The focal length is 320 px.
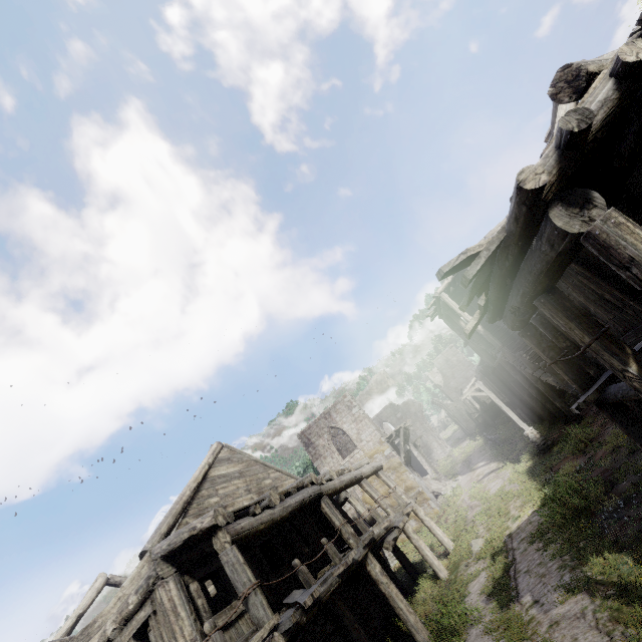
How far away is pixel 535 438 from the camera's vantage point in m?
17.5

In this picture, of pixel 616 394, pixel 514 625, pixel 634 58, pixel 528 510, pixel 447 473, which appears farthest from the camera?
pixel 447 473

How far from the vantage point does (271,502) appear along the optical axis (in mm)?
9367

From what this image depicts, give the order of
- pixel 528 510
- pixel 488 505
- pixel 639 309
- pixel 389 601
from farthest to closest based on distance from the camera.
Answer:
pixel 488 505 → pixel 528 510 → pixel 389 601 → pixel 639 309

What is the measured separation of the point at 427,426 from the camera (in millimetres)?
47562

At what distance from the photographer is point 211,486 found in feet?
38.2

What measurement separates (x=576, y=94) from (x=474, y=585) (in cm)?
1184

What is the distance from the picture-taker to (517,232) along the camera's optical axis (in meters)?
4.30

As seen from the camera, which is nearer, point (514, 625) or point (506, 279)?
point (506, 279)

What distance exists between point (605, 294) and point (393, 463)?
70.0 ft

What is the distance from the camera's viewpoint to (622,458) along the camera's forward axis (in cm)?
982

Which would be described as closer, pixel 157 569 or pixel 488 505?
pixel 157 569

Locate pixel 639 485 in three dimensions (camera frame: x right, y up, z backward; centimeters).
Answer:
(756, -389, -762)

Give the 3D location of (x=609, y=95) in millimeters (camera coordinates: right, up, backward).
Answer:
(3371, 2632, -3752)

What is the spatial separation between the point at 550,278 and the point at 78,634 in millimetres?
14629

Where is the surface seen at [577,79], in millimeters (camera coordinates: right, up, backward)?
(3265, 3074, -4090)

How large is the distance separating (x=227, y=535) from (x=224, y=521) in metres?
0.34

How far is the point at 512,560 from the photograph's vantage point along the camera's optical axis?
8812mm

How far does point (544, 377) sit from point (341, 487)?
11.7 m

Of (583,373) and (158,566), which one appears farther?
(158,566)

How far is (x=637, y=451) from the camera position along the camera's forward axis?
9.41 meters

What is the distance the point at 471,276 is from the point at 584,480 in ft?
34.8

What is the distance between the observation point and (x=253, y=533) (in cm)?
818
